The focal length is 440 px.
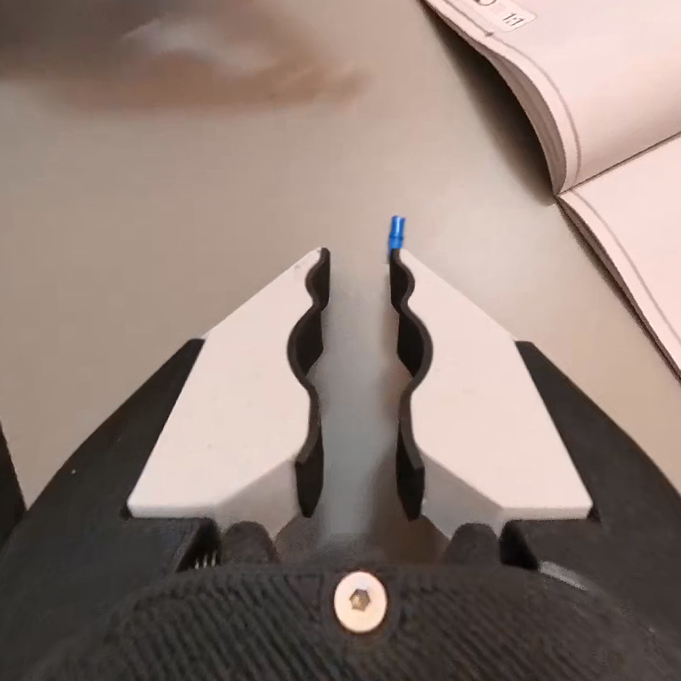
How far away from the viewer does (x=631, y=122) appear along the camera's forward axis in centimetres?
13.5

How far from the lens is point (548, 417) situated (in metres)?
0.077

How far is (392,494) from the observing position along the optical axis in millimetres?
154

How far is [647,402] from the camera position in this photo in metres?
0.143

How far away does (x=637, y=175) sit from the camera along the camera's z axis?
0.148 metres

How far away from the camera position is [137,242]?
181 millimetres

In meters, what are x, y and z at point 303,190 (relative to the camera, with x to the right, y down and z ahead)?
(-0.014, -0.061, 0.172)

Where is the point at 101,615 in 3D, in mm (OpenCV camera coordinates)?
(-28, 31, 57)

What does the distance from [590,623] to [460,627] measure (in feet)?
0.046

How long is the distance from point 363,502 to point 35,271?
0.160 m

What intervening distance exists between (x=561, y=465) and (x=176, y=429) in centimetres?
6.2

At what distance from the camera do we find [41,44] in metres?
0.203

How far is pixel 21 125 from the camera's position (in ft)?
0.650

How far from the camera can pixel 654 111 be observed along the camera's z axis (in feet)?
0.442

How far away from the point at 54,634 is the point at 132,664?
13 mm

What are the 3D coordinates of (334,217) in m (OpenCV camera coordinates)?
(-0.002, -0.049, 0.169)
